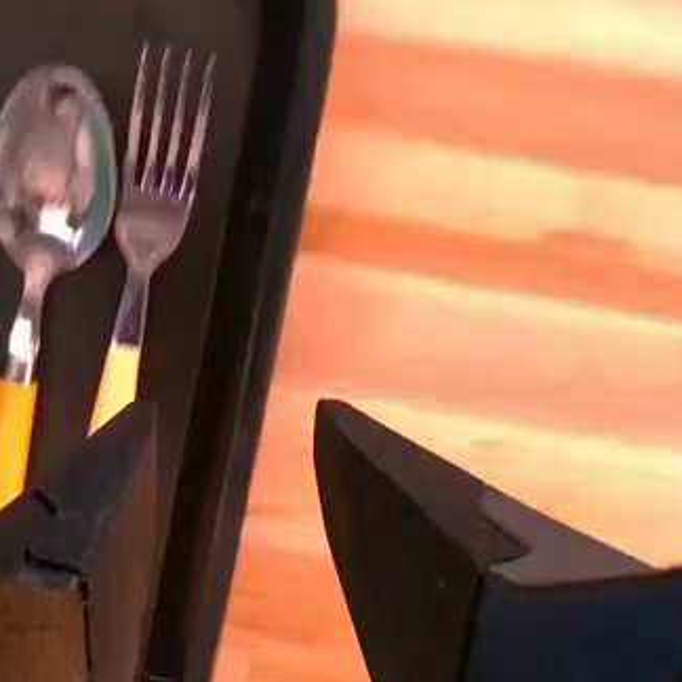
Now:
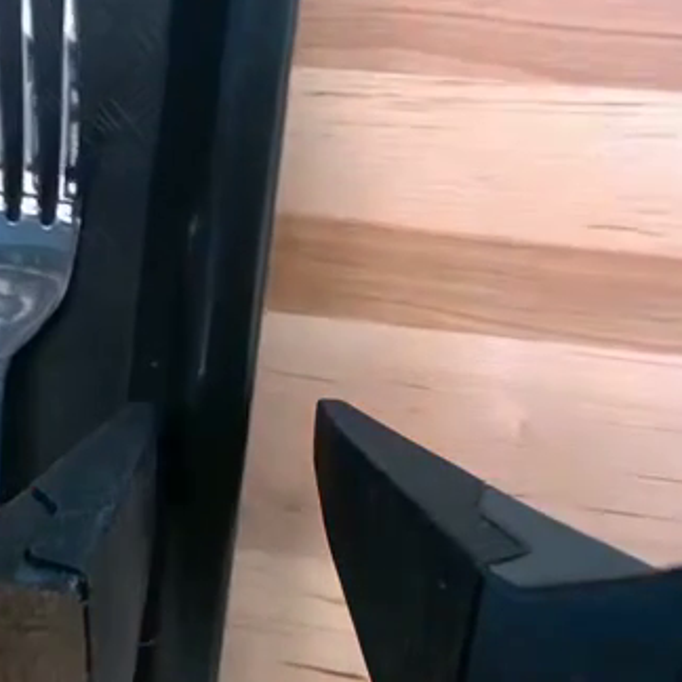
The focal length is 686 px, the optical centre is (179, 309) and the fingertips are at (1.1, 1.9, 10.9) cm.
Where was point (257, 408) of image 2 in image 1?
[291, 304]
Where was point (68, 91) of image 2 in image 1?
[198, 129]
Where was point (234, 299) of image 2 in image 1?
[281, 249]
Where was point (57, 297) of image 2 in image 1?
[178, 238]
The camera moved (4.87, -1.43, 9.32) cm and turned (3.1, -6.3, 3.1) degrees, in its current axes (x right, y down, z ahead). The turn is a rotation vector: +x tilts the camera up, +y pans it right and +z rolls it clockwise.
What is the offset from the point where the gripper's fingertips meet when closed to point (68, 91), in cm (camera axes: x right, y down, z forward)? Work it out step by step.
Same point in image 1: (198, 129)
Lens distortion: small
With the camera's turn undone = (198, 129) rotated by (-3.1, 6.3, -3.1) degrees = (265, 164)
Parallax in x = 265 - 68 = 197 px
Pixels from centre = 265 - 179 = 86 px
Depth = (focal length * move right - pixels from centre * move ahead) / parallax = (686 * 4.87 - 86 * 9.32) / 197 = (3340.82 - 801.52) / 197 = 2539.3 / 197 = 12.9 cm
Right of the camera = (x - centre x) * depth / focal length = (68 - 179) * 12.9 / 686 = -2.1 cm
Down from the camera = (y - centre y) * depth / focal length = (91 - 309) * 12.9 / 686 = -4.1 cm
Offset = (right, down, depth) - fingertips = (-2.1, -4.1, 12.9) - (1.1, 1.9, 10.9) = (-3.2, -6.0, 2.0) cm
If I closed now, would that point be between the fingertips? no
